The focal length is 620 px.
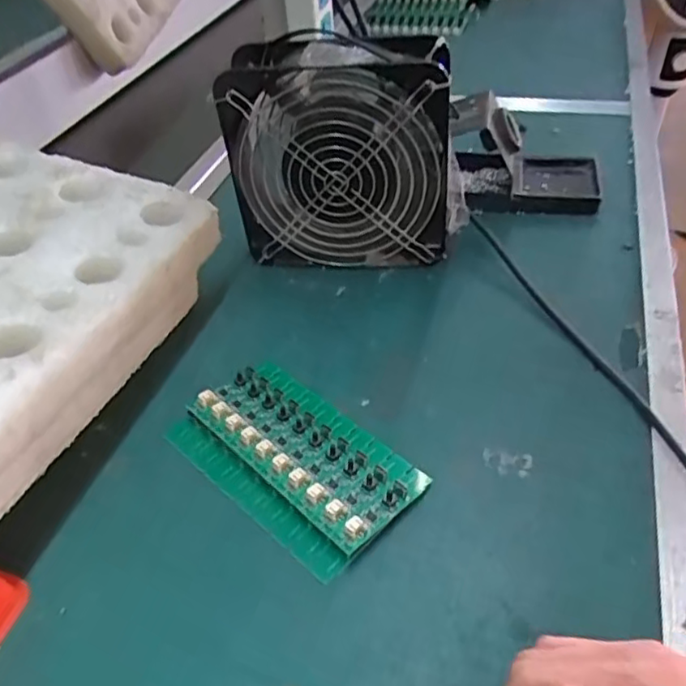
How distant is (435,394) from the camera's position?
1.252ft

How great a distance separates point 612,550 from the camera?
29.6 centimetres

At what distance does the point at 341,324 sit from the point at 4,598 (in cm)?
24.8

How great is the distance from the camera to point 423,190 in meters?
0.419

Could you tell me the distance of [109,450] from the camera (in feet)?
1.210

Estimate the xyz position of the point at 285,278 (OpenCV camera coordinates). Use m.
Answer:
(-0.043, -0.049, 0.473)

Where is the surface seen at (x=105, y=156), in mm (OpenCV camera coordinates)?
(-282, -220, 737)

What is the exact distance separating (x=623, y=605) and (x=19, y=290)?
0.334 meters

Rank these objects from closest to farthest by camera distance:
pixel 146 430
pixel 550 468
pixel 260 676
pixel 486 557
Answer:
pixel 260 676, pixel 486 557, pixel 550 468, pixel 146 430

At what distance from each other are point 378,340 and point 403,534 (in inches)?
5.56

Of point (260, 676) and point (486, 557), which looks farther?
point (486, 557)

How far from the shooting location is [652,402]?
1.154 feet

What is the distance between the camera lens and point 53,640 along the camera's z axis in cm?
29.1

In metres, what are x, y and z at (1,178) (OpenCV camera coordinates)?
(-0.228, -0.109, 0.415)

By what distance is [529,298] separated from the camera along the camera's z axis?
1.390ft

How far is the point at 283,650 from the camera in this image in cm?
27.5

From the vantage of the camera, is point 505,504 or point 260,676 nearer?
point 260,676

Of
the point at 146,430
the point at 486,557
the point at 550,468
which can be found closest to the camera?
the point at 486,557

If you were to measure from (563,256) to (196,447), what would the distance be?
291 millimetres

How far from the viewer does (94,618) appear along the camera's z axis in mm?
294

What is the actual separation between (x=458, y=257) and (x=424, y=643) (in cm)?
27.3

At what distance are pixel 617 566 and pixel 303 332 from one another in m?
0.233

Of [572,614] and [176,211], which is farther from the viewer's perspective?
[176,211]
